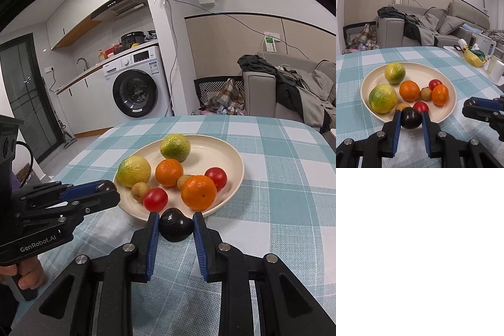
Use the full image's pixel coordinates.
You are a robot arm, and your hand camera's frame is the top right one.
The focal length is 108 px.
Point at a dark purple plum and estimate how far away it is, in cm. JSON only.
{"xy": [411, 118], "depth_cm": 10.9}
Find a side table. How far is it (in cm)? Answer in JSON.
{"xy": [485, 71], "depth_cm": 60.6}
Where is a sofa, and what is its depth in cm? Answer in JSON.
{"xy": [450, 40], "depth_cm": 127.8}
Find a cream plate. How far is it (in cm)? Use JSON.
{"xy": [442, 75], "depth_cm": 26.3}
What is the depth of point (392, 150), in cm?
6.8
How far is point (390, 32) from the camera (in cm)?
93.9
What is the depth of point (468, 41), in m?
1.44
